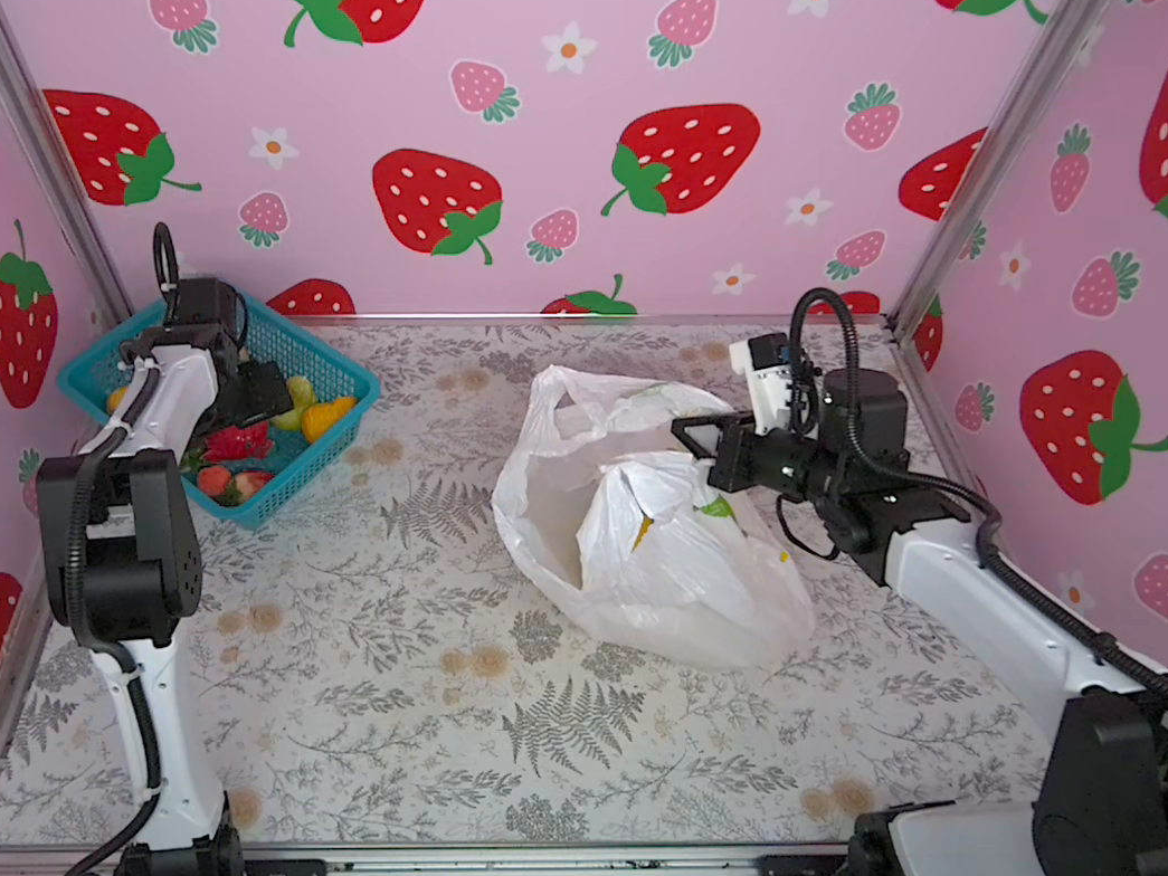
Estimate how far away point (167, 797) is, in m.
0.628
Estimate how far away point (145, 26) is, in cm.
92.4
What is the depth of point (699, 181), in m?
1.101
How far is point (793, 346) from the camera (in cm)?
73.2
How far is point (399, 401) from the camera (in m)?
1.150
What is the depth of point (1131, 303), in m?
0.850
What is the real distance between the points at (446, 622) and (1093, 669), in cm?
61.8
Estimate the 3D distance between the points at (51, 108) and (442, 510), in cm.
69.2
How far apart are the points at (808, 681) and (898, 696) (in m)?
0.096
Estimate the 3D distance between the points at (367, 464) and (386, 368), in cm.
17.0
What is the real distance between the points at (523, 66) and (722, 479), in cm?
54.9
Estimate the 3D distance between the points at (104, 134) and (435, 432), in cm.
57.0
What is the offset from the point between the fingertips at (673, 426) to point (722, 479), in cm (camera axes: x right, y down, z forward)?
2.2, 4.7, -9.4
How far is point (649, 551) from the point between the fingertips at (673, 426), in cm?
17.1
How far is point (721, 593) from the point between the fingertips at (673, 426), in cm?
17.5
